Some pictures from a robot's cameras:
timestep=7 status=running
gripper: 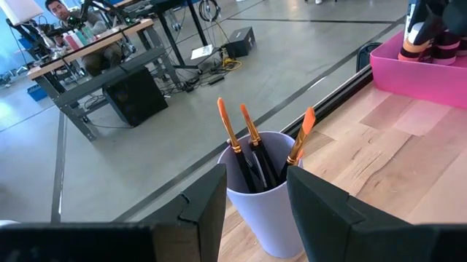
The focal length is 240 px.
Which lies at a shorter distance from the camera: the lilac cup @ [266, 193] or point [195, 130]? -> lilac cup @ [266, 193]
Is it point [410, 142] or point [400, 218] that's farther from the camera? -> point [410, 142]
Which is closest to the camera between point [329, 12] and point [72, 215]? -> point [72, 215]
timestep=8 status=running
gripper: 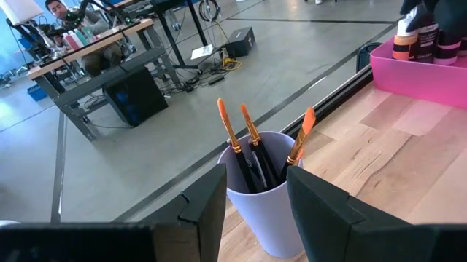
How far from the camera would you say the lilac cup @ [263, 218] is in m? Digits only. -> 0.21
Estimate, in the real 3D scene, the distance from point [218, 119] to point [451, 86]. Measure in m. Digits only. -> 1.83
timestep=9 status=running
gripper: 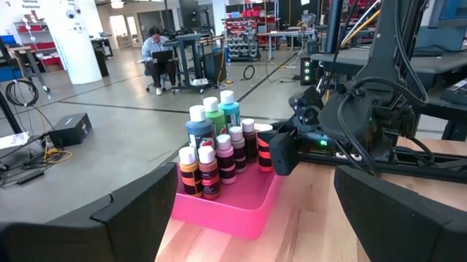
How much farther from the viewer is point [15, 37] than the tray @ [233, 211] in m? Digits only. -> 4.43
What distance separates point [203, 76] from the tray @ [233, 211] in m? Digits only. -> 4.25
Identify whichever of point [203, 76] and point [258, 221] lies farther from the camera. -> point [203, 76]
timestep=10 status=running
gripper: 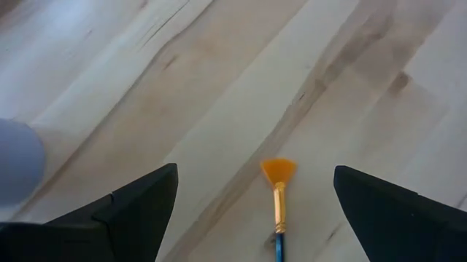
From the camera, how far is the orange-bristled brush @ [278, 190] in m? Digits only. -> 0.16
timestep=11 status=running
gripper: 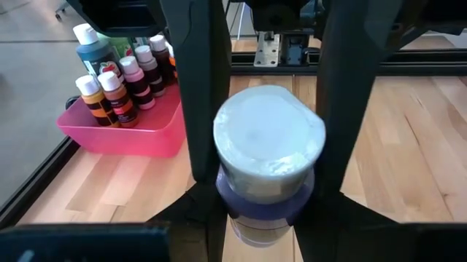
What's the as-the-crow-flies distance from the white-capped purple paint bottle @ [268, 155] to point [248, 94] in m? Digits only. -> 0.02
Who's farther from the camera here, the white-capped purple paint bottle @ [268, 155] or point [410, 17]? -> point [410, 17]
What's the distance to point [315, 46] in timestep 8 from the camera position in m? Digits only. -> 2.66
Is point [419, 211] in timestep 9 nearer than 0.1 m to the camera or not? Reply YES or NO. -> YES
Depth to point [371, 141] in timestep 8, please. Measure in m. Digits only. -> 0.35
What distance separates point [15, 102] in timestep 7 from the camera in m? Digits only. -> 4.22
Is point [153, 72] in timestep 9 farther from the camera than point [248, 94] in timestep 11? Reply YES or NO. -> YES
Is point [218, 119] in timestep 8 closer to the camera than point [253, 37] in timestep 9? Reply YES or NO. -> YES
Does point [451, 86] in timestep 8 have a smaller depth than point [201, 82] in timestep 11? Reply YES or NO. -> NO
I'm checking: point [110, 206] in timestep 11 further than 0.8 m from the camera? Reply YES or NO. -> NO
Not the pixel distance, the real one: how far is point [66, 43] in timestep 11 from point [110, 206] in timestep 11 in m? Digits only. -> 3.52
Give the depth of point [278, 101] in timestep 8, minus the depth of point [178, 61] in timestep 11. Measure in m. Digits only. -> 1.98
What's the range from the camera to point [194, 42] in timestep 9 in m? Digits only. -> 4.06
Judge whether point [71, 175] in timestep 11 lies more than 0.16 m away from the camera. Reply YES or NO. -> YES
